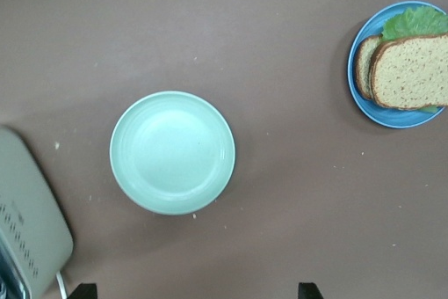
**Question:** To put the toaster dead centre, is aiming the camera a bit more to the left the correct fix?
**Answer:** Yes.

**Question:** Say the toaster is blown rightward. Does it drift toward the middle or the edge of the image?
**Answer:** The middle.

